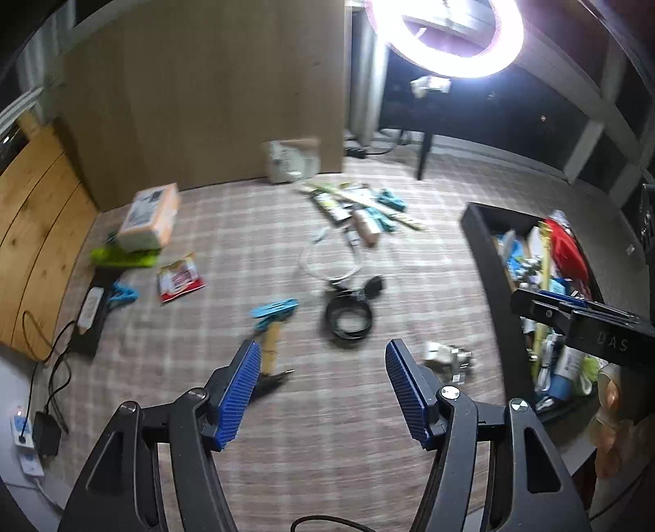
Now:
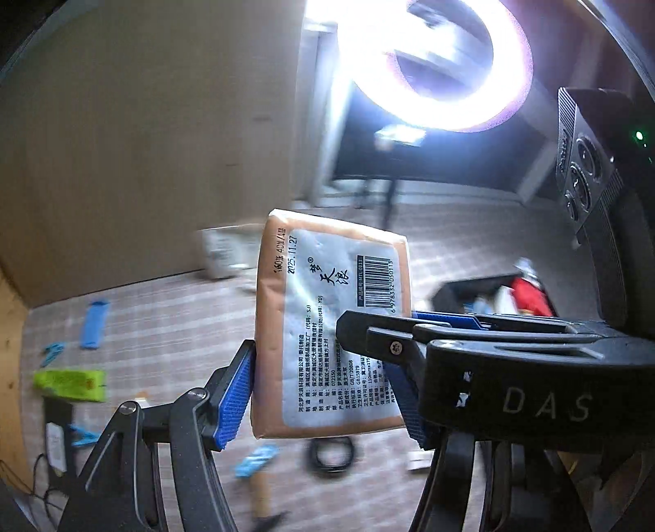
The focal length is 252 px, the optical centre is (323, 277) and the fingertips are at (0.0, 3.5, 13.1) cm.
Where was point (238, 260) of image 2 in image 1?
[295, 168]
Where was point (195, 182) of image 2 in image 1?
[266, 105]
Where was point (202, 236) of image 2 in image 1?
[267, 146]
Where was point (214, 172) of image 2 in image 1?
[281, 99]
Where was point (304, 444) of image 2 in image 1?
[323, 307]
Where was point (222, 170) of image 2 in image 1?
[288, 98]
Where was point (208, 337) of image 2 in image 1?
[261, 219]
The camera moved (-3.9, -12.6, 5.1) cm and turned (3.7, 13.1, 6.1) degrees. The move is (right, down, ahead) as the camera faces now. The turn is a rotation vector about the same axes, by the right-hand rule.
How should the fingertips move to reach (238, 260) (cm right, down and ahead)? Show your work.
In image 1: (295, 168)
Lens distortion: too large to triangulate
Depth by eye ≈ 35.0 cm
Right of the camera ≈ -12.3 cm
Down from the camera ≈ -2.5 cm
Offset = (right, down, depth) - fingertips = (-12.3, -2.5, 35.0) - (0.0, 3.5, 13.1) = (-12.3, -6.0, 21.9) cm
Between the fingers? no
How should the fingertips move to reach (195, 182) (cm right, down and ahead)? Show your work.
In image 1: (266, 105)
Lens distortion: too large to triangulate
Depth by eye ≈ 26.5 cm
Right of the camera ≈ -15.7 cm
Down from the camera ≈ -11.7 cm
Offset = (right, down, depth) - fingertips = (-15.7, -11.7, 26.5) - (0.0, 3.5, 13.1) = (-15.7, -15.2, 13.4) cm
Between the fingers? no
